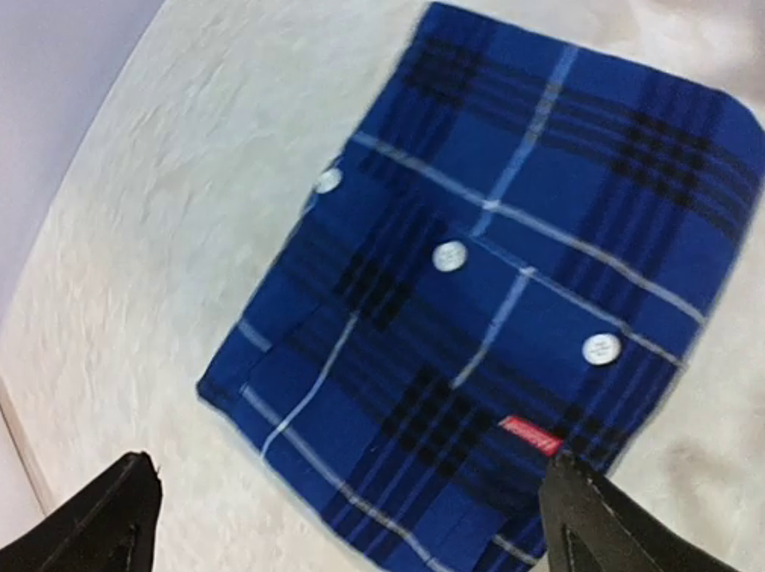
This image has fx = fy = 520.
1. What lateral correction lines the TCP up with the white button @ <602, 347> (m)? Reply in plain English.
I need to move sideways to line up with the white button @ <602, 347>, and the move is 0.099 metres right.
2. fingertips—the plaid cloth @ <409, 389> distance (m)? Reply in plain English.
The plaid cloth @ <409, 389> is located 0.127 metres from the end effector's fingertips.
3. How far should the end effector advance along its axis to be level with the white button @ <602, 347> (m)? Reply in plain English.
The along-axis distance from the fingertips to the white button @ <602, 347> works out to 0.083 metres.
